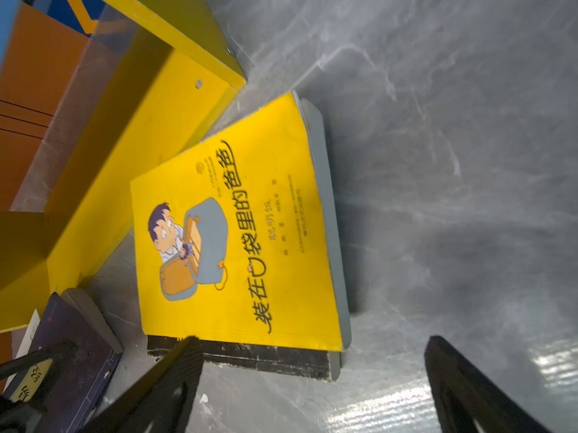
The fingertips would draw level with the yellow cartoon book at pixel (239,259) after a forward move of 3.2 inches.
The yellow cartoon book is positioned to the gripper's left.
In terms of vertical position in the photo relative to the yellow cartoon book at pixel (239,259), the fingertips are further down.
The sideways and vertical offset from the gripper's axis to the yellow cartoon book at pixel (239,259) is 2.0 inches to the left and 0.8 inches down.
